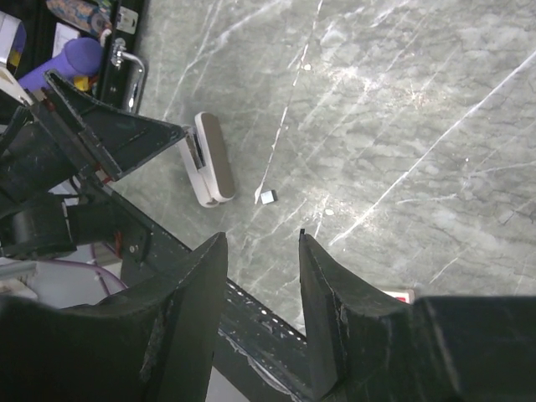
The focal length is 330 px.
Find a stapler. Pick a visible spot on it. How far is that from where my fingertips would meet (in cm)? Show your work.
Where the fingertips would meet: at (262, 240), depth ≈ 14.9 cm
Stapler: at (203, 152), depth ≈ 37.1 cm
Forward = object depth − fingertip depth = 37.1 − 14.9 = 22.2 cm
Right of the fingertips ≈ -7.4 cm
Down from the fingertips ≈ -7.1 cm
Straight-line distance = √(forward² + right² + down²) = √(22.2² + (-7.4)² + (-7.1)²) = 24.5 cm
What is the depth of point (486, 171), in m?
0.243
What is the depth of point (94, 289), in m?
0.588
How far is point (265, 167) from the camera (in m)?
0.358
